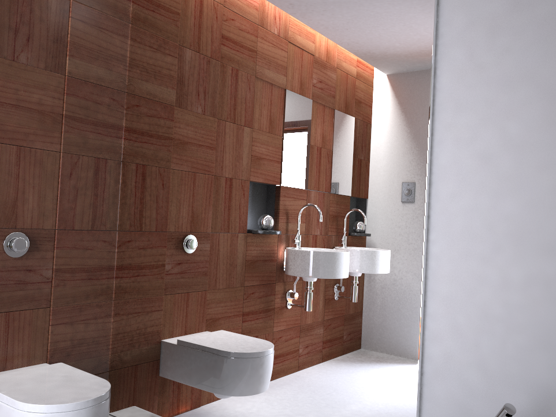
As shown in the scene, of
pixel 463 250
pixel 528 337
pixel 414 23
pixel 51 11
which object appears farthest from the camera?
pixel 51 11

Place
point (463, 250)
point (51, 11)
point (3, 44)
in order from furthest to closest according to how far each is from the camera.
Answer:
point (51, 11)
point (3, 44)
point (463, 250)

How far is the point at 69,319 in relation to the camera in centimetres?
215

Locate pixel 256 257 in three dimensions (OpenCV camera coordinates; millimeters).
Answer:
(-78, 176, 1848)

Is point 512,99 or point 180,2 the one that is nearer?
point 512,99

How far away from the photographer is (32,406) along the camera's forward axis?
5.14ft

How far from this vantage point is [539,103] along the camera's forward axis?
1340 millimetres

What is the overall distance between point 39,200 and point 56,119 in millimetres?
336

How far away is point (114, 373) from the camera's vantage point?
2296 mm

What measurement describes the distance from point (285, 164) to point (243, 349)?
69 centimetres

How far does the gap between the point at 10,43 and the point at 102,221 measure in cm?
79

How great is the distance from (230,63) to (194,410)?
4.43 ft

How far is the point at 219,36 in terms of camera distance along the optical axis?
6.62ft

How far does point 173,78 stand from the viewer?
2.17 metres

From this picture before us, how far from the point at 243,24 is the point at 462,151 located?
98 cm

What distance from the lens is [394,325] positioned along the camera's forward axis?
152 centimetres

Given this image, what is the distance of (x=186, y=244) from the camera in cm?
207

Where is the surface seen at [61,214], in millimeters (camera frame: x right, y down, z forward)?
(-890, 25, 2113)

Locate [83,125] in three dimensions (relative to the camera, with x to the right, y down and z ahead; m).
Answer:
(-0.83, -0.35, 2.18)

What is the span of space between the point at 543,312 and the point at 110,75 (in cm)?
193

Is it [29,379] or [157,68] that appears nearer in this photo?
[29,379]

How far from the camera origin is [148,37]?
2.28m

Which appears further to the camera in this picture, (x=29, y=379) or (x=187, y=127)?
(x=187, y=127)
